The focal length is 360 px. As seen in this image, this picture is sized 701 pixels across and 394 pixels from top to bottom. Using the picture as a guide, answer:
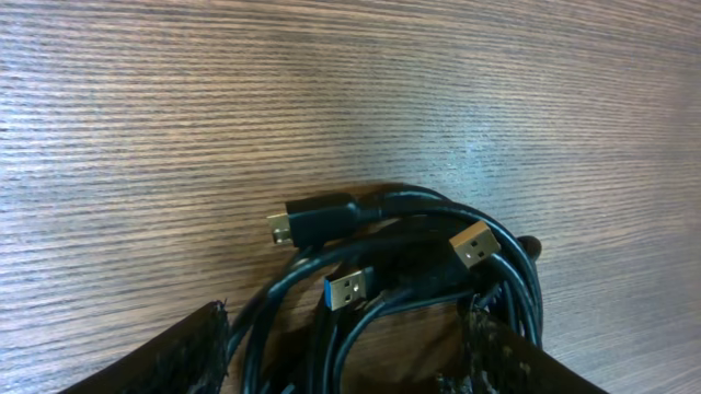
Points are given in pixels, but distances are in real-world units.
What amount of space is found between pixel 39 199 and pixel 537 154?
0.19 meters

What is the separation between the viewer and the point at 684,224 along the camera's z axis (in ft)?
0.78

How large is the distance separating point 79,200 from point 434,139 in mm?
125

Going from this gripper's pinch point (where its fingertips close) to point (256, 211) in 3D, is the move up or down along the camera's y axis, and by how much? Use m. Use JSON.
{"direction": "up", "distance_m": 0.029}

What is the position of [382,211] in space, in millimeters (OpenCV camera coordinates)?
(11, 5, 125)

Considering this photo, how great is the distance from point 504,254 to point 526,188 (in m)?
0.05

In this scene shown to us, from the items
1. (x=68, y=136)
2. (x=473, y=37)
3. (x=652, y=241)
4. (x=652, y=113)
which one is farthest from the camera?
(x=652, y=241)

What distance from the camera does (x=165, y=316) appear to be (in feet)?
0.39

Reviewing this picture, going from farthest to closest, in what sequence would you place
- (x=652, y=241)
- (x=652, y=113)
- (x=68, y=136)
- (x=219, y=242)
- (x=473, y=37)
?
1. (x=652, y=241)
2. (x=652, y=113)
3. (x=473, y=37)
4. (x=219, y=242)
5. (x=68, y=136)

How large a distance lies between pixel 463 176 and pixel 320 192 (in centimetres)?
6.6

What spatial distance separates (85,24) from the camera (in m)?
0.10

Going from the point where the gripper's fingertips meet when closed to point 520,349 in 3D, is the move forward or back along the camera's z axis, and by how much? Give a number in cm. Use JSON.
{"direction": "back", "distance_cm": 2.6}

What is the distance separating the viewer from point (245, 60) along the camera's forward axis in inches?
4.51

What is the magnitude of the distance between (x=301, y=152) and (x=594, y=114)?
0.16 m

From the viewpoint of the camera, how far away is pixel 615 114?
190 mm

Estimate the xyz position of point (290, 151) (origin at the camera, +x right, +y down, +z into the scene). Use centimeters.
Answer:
(-2.1, -1.6, 12.5)

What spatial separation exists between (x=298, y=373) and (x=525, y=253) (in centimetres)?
9.9

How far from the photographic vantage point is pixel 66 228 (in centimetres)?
10.4

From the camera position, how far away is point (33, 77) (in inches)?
3.73

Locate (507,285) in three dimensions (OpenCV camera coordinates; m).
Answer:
(0.061, 0.034, 0.138)

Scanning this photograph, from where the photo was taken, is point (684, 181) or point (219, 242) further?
point (684, 181)

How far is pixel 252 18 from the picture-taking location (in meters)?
0.11

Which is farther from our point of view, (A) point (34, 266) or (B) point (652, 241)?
(B) point (652, 241)

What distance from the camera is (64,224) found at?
0.10m

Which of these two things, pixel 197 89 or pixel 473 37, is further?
pixel 473 37

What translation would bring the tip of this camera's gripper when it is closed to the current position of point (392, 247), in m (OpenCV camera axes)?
(0.015, -0.017, 0.027)

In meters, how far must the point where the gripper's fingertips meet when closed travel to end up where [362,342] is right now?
0.06
